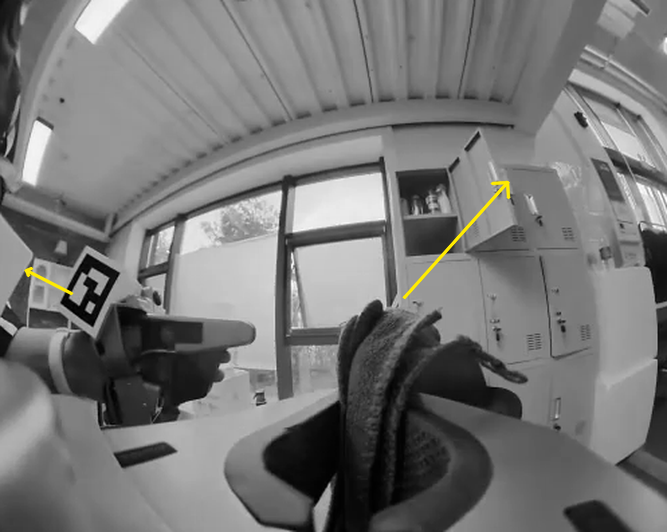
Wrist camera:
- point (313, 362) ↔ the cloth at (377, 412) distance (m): 1.70
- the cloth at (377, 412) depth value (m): 0.07
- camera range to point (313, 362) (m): 1.59
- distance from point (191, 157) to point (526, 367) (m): 3.33
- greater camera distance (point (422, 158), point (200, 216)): point (200, 216)
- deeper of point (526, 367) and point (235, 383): point (235, 383)
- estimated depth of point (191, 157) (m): 2.07
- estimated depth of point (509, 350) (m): 0.57
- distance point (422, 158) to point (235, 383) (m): 2.14
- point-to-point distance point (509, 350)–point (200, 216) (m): 3.25
